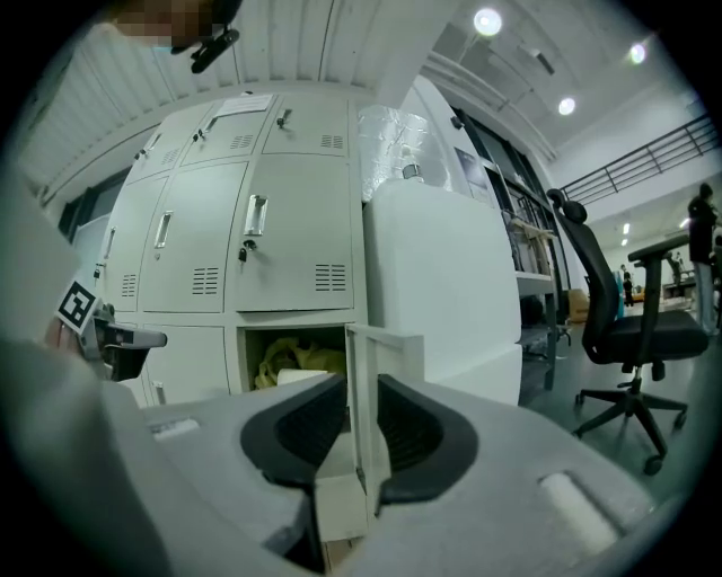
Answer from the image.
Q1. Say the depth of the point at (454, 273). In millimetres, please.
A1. About 394 millimetres

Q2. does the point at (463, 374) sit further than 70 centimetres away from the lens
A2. Nope

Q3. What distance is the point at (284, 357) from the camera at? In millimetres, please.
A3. About 560 millimetres

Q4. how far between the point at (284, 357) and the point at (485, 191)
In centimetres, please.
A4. About 206.7 centimetres

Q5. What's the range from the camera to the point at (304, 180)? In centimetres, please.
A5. About 38.7 centimetres

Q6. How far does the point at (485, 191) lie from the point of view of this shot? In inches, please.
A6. About 52.3 inches

